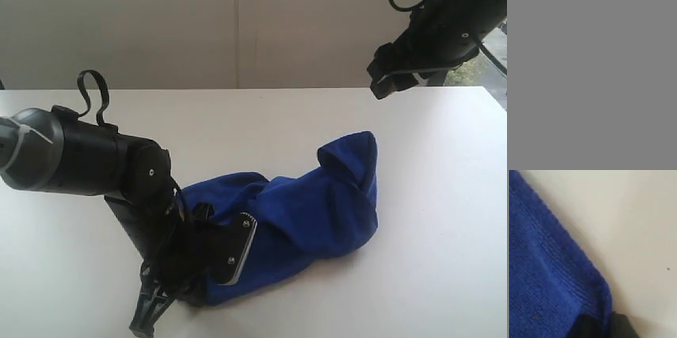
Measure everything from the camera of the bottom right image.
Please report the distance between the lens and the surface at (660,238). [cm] 11.0cm.
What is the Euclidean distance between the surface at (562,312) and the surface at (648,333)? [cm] 3.3cm.
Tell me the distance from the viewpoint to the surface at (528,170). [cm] 11.4cm.
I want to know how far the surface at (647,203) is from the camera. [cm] 10.9cm.
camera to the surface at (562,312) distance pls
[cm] 11.5cm.
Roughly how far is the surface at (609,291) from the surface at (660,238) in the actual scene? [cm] 2.7cm.
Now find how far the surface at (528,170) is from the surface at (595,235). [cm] 3.5cm.
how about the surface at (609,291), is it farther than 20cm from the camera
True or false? False.
